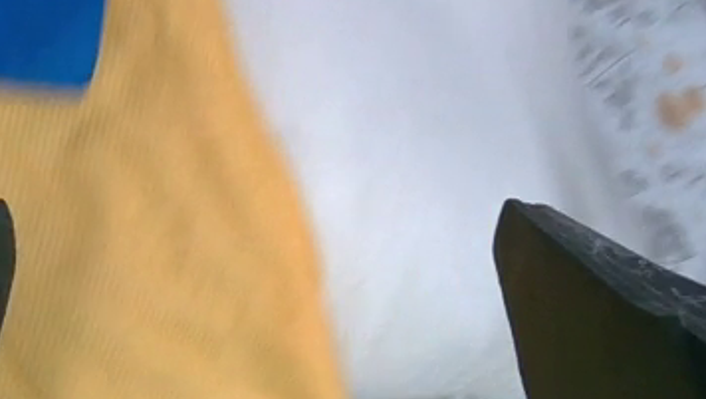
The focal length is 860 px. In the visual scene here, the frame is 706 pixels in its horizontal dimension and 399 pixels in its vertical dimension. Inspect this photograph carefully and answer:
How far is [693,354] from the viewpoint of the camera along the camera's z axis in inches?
3.47

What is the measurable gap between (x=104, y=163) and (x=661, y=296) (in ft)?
0.643

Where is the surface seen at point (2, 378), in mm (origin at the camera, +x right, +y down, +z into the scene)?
(-109, 56, 263)

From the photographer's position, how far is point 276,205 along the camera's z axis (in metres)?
0.300

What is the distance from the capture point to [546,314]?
0.131m

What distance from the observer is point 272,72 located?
1.084 ft

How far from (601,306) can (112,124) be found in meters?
0.188

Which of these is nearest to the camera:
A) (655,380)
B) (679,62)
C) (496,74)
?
(655,380)

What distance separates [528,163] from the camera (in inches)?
15.88

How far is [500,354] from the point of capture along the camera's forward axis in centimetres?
41.0

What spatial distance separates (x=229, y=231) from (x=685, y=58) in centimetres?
65.2

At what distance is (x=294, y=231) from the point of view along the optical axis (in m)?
0.306

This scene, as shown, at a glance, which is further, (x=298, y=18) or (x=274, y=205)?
(x=298, y=18)

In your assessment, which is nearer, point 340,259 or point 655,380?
point 655,380

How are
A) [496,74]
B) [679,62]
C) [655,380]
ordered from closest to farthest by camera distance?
[655,380], [496,74], [679,62]

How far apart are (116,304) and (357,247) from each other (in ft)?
0.354

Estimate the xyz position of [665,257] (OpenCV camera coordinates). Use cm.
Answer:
(25.0, 4.4, 72.1)

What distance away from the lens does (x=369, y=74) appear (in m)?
0.358

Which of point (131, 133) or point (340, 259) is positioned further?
point (340, 259)

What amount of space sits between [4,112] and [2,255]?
123 mm

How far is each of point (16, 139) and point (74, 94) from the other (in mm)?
22

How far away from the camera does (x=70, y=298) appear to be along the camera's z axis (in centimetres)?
26.6

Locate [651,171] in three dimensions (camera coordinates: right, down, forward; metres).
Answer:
(0.249, -0.025, 0.743)
